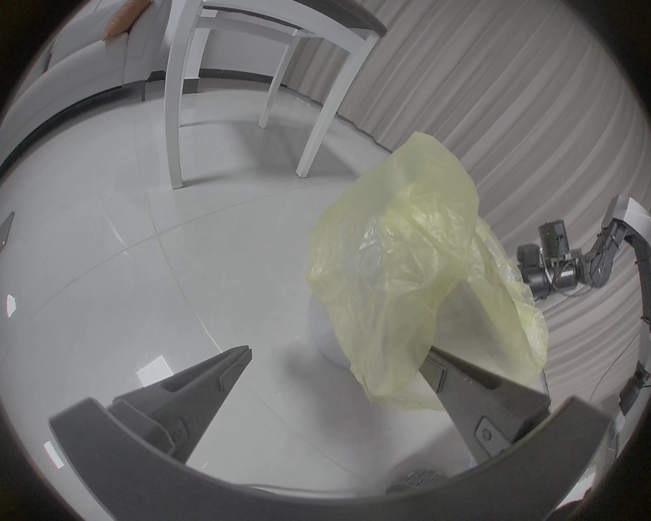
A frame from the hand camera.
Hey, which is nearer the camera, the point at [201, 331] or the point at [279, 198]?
The point at [201, 331] is nearer the lens.
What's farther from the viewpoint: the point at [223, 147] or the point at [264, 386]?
Farther: the point at [223, 147]
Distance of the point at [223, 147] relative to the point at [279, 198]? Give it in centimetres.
They're about 27.2 cm apart.
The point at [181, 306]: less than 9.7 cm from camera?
nope
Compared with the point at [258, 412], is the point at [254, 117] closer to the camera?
nope
